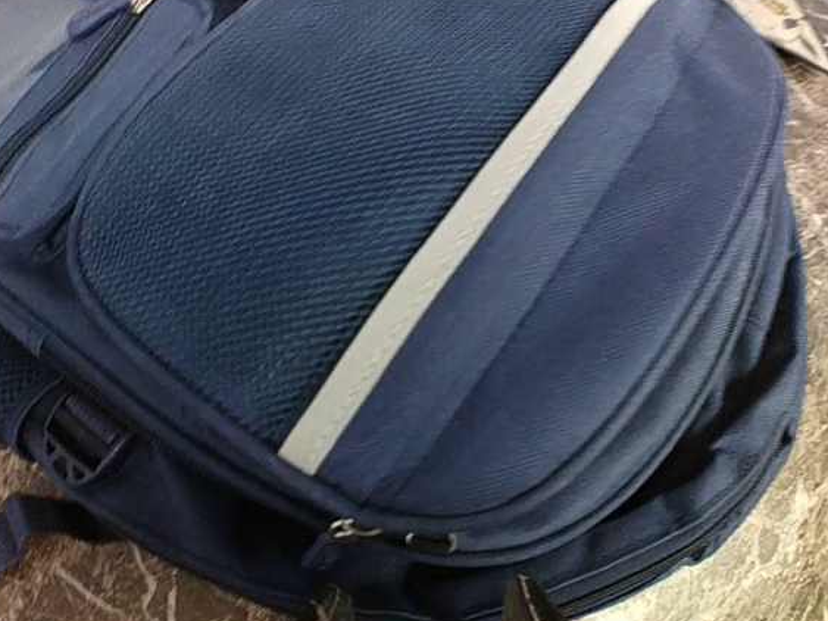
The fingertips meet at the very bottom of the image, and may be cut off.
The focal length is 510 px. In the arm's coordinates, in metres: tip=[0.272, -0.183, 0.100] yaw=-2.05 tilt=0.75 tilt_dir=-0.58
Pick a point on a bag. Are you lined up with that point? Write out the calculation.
Bag: pixel (446, 247)
Spot straight below the gripper: (415, 575)
Error right in the picture ~ 0.004 m
Error up in the picture ~ 0.075 m
Picture right, in the arm's axes = (cos(yaw), sin(yaw)) = (cos(-2.05), sin(-2.05)) = (-0.461, -0.887)
Picture up, in the arm's axes = (-sin(yaw), cos(yaw)) = (0.887, -0.461)
Move = error right * picture right + error up * picture up = 0.004 * (-0.461, -0.887) + 0.075 * (0.887, -0.461) = (0.065, -0.038) m
New position = tip + move = (0.272, -0.183) + (0.065, -0.038) = (0.337, -0.221) m
Distance to move = sqrt(0.065**2 + (-0.038)**2) = 0.075 m
Lined up (within 0.02 m)? 0.075 >= 0.02, so no
